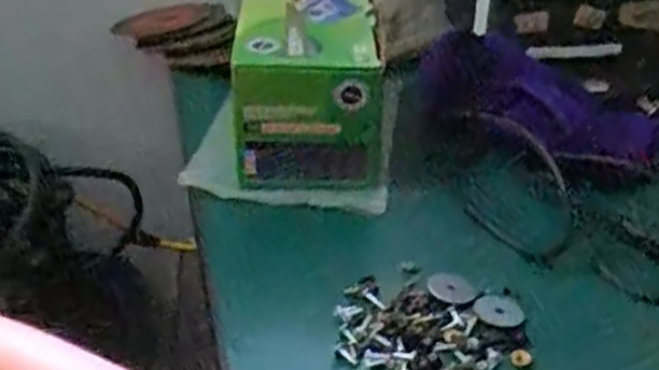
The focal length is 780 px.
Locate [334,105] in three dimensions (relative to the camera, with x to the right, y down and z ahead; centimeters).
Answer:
(0.3, -5.3, 52.6)

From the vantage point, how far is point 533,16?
2.106 ft

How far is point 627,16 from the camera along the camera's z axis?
66.2cm

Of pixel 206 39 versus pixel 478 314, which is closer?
pixel 478 314

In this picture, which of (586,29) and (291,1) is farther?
(586,29)

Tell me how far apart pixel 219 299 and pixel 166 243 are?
0.341 metres

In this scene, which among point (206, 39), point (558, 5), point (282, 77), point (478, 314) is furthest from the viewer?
point (206, 39)

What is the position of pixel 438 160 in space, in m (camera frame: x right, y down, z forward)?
(0.083, -0.018, 0.595)

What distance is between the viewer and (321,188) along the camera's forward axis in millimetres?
553

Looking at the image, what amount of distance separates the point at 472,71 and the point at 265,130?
202mm

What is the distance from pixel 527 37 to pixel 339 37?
0.607ft

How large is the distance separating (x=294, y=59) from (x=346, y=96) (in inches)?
1.63

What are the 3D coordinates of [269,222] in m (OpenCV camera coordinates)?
(-0.042, 0.026, 0.558)

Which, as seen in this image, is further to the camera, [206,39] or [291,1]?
[206,39]

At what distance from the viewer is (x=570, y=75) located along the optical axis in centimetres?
65.9

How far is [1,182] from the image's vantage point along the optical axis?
767mm

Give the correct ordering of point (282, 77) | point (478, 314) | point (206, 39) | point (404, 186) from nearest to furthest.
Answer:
point (478, 314)
point (282, 77)
point (404, 186)
point (206, 39)

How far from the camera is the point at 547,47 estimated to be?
0.646 metres

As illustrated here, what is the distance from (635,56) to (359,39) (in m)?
0.283

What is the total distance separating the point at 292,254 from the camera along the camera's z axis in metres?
0.562

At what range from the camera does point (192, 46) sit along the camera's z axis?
0.734 m

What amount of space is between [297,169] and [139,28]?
25.3cm

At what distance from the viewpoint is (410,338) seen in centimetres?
43.5
